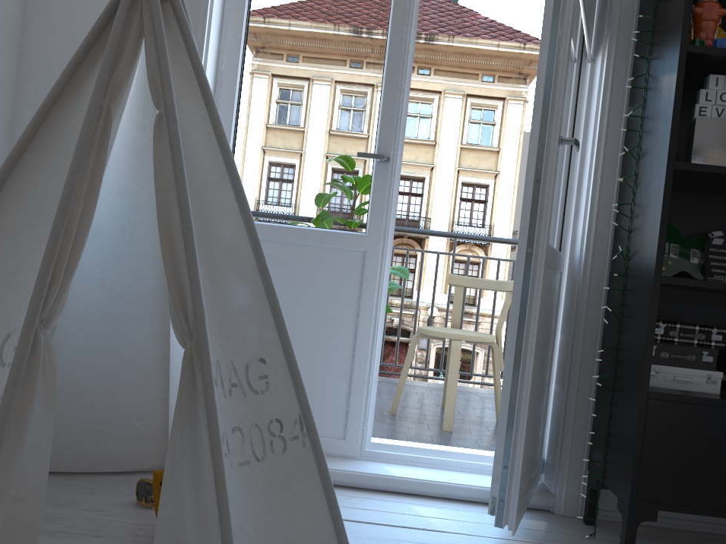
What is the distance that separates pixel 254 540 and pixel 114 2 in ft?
3.90

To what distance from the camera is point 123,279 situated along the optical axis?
1.79 m

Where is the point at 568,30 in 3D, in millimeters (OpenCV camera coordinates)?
(520, -612, 1720)

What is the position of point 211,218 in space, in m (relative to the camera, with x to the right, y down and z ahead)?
(-0.33, -0.12, 1.48)

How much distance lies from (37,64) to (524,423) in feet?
6.19

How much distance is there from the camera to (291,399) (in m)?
1.52

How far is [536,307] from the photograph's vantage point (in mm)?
1727

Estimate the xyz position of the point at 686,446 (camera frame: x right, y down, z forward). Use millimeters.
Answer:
(842, 455, 1763)

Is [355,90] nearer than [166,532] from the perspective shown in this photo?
No

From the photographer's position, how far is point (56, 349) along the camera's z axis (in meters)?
1.86

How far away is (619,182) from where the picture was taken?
2.11 m

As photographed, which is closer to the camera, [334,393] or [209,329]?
[209,329]

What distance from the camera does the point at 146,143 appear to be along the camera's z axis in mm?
1669

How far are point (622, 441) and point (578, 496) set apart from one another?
0.37 m

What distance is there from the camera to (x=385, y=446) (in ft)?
7.68

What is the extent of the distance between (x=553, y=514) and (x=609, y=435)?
1.17ft

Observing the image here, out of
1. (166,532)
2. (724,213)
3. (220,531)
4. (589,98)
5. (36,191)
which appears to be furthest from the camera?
(589,98)

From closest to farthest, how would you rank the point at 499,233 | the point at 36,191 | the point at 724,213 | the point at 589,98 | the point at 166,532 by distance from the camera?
the point at 166,532, the point at 36,191, the point at 724,213, the point at 589,98, the point at 499,233

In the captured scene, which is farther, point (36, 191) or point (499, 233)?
point (499, 233)

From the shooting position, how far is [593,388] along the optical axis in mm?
2127

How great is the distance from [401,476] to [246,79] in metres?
1.43

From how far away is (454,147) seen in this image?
964 inches

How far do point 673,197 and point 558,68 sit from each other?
65 cm
